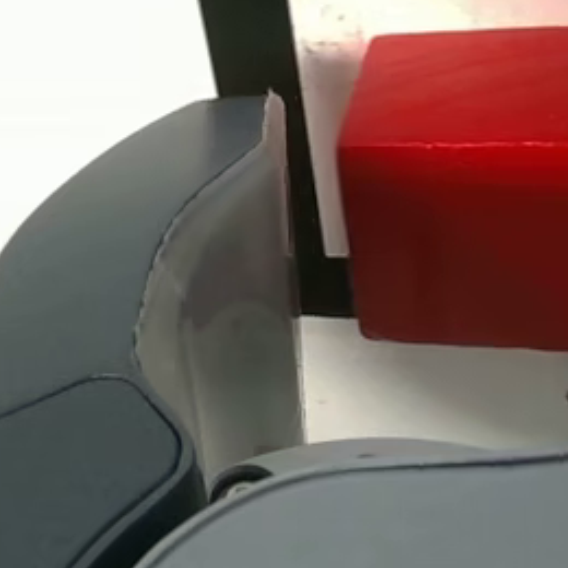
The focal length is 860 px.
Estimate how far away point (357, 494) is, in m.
0.062
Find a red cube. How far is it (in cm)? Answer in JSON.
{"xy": [477, 129], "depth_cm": 12.5}
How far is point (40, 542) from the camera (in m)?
0.065
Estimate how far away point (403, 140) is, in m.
0.126
